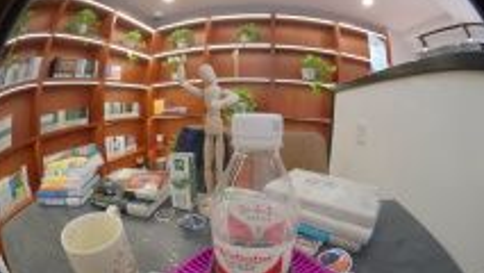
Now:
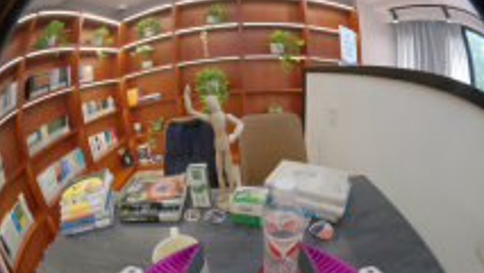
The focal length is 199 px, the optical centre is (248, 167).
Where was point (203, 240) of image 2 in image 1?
[164, 243]
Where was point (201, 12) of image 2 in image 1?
[235, 30]
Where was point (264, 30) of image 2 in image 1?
[297, 55]
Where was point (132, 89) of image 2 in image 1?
[159, 100]
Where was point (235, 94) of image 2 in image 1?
hidden
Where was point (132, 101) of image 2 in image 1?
[158, 111]
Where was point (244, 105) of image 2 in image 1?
hidden
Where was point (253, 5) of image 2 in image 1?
[287, 28]
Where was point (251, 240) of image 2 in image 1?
hidden
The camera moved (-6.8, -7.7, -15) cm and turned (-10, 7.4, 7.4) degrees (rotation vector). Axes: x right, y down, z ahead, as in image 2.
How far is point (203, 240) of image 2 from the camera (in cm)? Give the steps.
Same point in image 1: (164, 243)
Lens distortion: too large to triangulate
Depth by eye: about 47.4 cm
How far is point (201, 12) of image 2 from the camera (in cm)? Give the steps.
Same point in image 1: (235, 30)
Lens distortion: too large to triangulate
Depth by eye: about 183.0 cm
